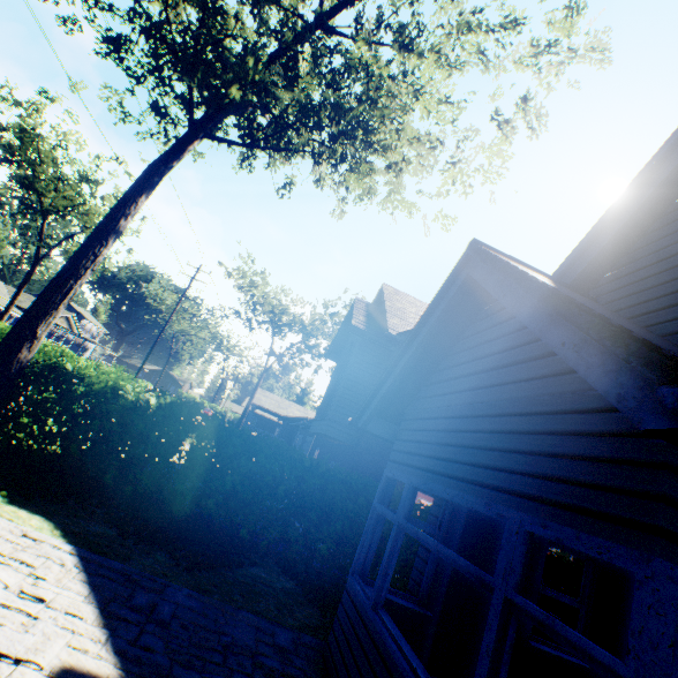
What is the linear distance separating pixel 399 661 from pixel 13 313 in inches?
2247

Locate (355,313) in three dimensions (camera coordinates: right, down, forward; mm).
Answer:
(648, -989, 14173)

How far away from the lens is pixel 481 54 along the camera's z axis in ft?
34.3

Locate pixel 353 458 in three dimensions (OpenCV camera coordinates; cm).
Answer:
(47, 389, 1208)

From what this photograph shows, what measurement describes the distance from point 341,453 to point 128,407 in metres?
8.11

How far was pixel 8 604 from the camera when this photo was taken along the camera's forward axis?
3.55m

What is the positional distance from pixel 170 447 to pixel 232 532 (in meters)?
2.45

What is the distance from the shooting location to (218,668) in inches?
155

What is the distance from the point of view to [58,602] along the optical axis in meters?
3.87

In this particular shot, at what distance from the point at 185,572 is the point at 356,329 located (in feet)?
28.1

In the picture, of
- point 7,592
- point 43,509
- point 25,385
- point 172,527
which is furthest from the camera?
point 25,385

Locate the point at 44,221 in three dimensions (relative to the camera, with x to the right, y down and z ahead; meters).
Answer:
(-29.40, -11.66, 36.41)

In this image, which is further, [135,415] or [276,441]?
[276,441]

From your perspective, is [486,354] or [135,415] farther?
[135,415]

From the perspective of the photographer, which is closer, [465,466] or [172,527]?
[465,466]

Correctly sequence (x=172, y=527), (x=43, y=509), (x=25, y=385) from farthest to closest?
1. (x=25, y=385)
2. (x=172, y=527)
3. (x=43, y=509)

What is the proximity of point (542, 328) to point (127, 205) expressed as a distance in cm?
945

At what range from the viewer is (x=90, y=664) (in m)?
3.28

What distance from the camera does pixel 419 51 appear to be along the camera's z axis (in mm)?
10879

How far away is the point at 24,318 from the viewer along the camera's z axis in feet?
24.6

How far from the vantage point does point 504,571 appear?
105 inches

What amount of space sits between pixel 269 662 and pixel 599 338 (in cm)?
505

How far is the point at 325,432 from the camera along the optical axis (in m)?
12.5
